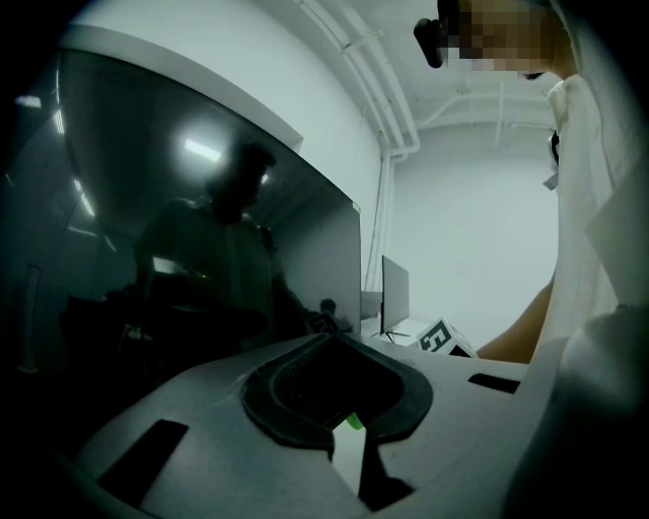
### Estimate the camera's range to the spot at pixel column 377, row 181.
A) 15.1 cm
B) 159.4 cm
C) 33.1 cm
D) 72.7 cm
B)

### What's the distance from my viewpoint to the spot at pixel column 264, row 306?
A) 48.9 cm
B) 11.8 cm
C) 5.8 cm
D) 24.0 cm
B)

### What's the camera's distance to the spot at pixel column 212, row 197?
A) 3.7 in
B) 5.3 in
A)

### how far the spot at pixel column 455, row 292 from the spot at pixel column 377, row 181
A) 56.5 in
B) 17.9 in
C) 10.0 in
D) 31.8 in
A)

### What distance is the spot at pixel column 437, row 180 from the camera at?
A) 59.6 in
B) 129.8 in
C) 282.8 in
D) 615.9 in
A)

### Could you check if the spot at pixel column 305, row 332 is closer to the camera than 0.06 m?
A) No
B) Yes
A)

